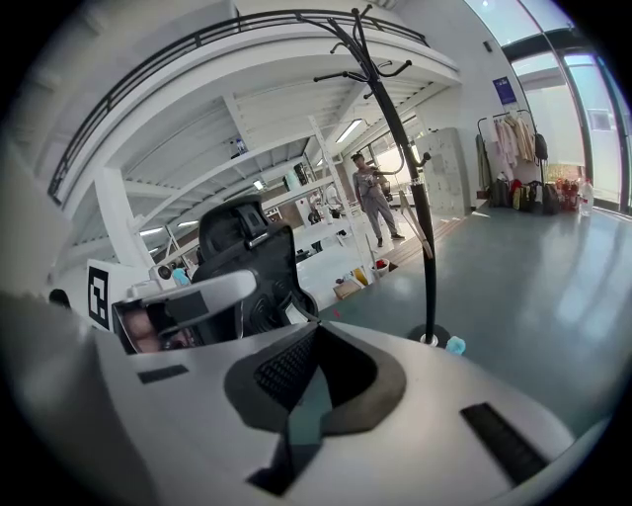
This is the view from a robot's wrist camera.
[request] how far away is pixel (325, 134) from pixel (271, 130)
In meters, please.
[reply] 1.567 meters.
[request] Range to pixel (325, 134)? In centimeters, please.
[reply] 328.5 centimeters.
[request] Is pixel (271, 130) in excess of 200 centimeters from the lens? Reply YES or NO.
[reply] YES.
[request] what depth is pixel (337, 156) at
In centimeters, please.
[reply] 506.4 centimeters.
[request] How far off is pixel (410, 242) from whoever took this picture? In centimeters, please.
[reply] 223.3 centimeters.
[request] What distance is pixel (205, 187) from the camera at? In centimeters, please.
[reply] 114.6 centimeters.
